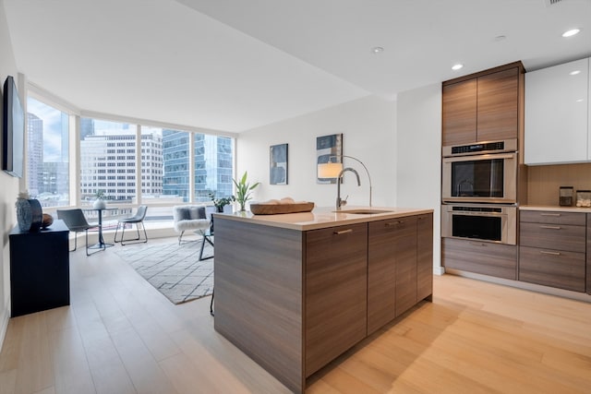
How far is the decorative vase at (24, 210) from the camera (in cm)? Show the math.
Edges: (22, 192), (25, 232)
Real span ≈ 33.4 cm
Span in pixels = √((25 - 22)² + (232 - 192)²) = 40 px
Focal length ≈ 280 px
Distance = focal length · real span / span in pixels = 280 · 33.4 / 40 = 233.8 cm
